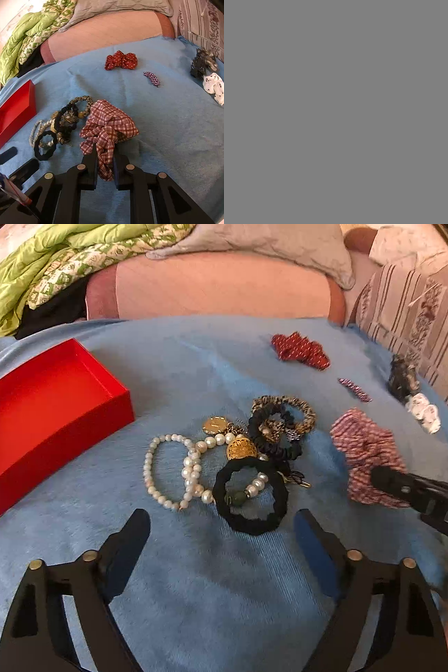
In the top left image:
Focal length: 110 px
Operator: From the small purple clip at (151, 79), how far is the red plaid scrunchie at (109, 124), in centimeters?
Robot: 15.8 centimeters
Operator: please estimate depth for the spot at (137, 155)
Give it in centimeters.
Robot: 12.9 centimeters
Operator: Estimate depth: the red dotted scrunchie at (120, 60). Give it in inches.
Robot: 9.9 inches
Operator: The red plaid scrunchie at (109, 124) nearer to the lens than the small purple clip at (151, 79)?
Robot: Yes
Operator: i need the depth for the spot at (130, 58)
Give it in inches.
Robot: 9.8 inches
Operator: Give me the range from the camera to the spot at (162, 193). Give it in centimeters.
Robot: 4.6 centimeters
